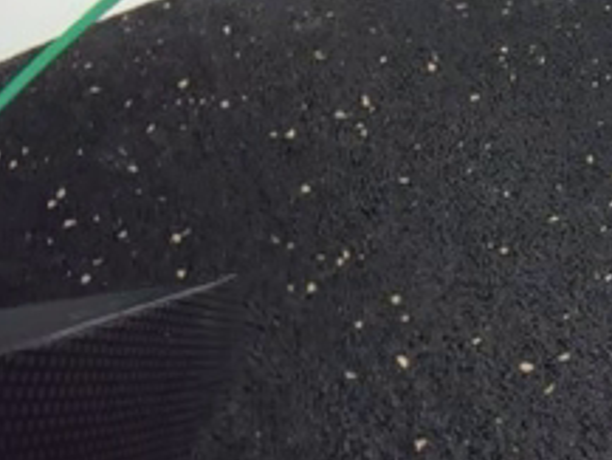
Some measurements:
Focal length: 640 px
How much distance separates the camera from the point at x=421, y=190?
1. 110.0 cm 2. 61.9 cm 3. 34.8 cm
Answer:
3
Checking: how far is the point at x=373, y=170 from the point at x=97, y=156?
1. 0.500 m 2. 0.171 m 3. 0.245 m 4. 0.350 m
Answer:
2
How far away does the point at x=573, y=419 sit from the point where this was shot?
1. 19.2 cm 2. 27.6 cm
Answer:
2
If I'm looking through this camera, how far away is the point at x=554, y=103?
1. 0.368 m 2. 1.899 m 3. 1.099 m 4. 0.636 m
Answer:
1
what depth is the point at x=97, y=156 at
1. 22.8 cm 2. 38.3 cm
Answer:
2
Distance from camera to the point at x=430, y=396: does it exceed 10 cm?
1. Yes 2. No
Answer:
1
